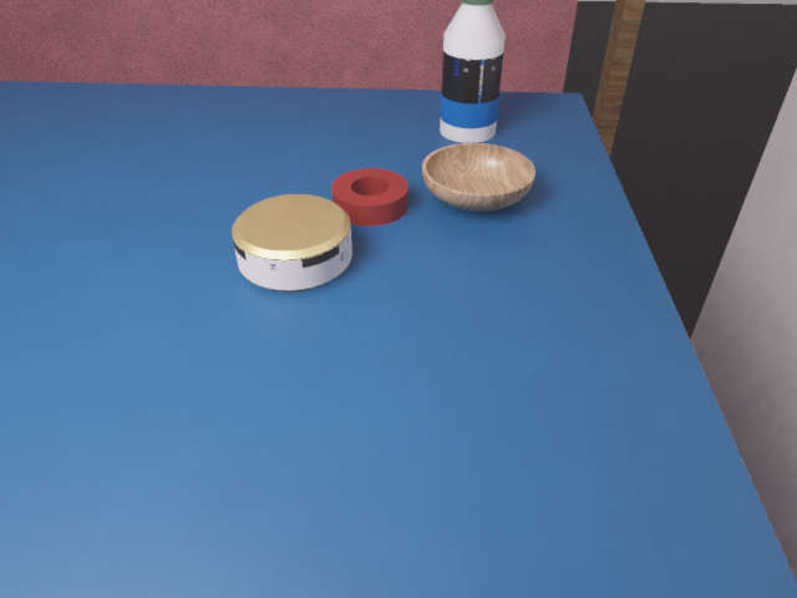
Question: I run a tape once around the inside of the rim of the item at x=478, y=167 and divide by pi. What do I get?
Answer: 88 millimeters.

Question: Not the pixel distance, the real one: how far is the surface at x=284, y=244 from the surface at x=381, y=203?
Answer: 105 millimeters.

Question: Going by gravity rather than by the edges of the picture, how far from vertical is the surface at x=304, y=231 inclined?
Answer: 90 degrees.

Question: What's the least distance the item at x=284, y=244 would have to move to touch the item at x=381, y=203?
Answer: 22 millimeters.

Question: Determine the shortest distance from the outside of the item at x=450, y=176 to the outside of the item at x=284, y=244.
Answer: 82 millimeters.

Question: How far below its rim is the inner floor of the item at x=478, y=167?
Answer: 23 millimeters.

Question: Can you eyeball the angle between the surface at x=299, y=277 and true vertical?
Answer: 0 degrees.

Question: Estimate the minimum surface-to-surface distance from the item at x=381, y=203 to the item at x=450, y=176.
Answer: 14 millimeters.

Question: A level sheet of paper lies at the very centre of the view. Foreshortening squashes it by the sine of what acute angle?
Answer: 39 degrees.

